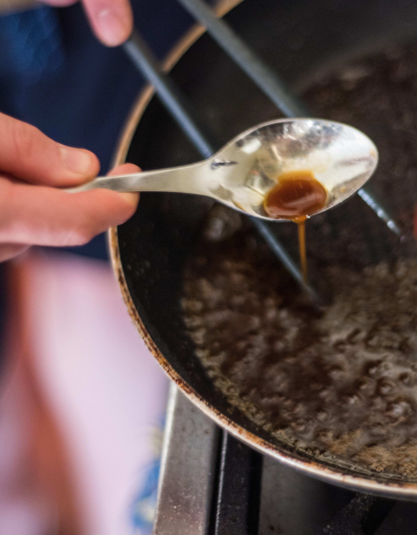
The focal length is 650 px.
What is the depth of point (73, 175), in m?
0.20
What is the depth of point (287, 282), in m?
0.25
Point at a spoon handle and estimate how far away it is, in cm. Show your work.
Pixel: (150, 181)
Endpoints: (64, 190), (197, 177)
Size in the image = √((197 - 64)² + (190 - 177)²) = 134 px
Real size ≈ 4.4 cm
Distance = focal length × real size / size in the image = 650 × 4.4 / 134 = 21.3 cm
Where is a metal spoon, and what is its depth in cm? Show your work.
Pixel: (265, 166)
Endpoints: (70, 191), (377, 151)
Size in the image = √((377 - 70)² + (191 - 151)²) = 310 px
Real size ≈ 11.2 cm
Distance = focal length × real size / size in the image = 650 × 11.2 / 310 = 23.5 cm
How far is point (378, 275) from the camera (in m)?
0.25
